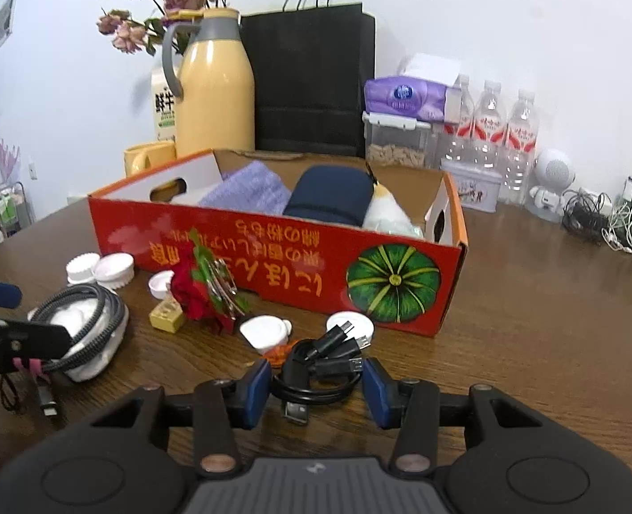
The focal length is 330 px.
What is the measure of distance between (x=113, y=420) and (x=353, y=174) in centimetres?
27.5

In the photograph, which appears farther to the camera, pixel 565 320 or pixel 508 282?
pixel 508 282

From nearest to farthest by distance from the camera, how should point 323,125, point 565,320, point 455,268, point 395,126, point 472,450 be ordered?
point 472,450 → point 455,268 → point 565,320 → point 395,126 → point 323,125

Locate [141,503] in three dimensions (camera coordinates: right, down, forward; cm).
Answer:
(-2.9, 3.9, 3.7)

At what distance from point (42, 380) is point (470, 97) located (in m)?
0.696

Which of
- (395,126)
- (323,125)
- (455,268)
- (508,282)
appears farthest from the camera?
(323,125)

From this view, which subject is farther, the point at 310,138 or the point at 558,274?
the point at 310,138

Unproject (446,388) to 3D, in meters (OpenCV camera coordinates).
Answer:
(0.078, 0.077, 0.175)

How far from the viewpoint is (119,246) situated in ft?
0.907

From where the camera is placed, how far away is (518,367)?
0.618 feet

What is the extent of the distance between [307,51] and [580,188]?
0.570 meters

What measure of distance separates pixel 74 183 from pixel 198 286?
1.298m

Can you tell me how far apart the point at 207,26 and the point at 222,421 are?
22.17 inches

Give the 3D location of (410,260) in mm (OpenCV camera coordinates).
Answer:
(56, 1, 193)

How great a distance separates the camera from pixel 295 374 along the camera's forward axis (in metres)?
0.138

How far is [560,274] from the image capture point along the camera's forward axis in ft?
1.033

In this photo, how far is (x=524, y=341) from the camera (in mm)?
212

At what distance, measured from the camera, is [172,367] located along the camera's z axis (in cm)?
18.2

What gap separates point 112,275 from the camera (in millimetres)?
246

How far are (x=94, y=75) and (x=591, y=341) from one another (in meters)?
1.352

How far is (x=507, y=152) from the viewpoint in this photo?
50.5cm

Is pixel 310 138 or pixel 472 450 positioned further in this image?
pixel 310 138

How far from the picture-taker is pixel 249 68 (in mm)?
483
